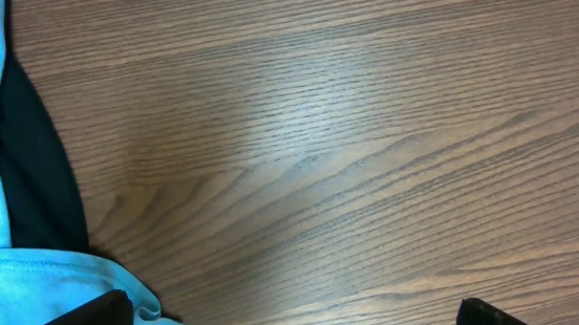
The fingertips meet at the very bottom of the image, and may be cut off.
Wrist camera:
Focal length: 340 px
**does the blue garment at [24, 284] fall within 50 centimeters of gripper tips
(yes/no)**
yes

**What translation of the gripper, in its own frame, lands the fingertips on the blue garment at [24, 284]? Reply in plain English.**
Using the gripper's own axes, the move from the fingertips to the blue garment at [24, 284] is 17.7 centimeters to the left, 8.0 centimeters down and 9.9 centimeters forward.

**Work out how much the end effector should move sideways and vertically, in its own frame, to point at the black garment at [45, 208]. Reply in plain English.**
The alignment correction needed for the black garment at [45, 208] in the gripper's own frame is 17.1 centimeters to the left and 4.1 centimeters down.

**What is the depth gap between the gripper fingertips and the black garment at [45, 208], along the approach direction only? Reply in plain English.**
To be level with the black garment at [45, 208], the gripper must still advance 13.0 centimeters.

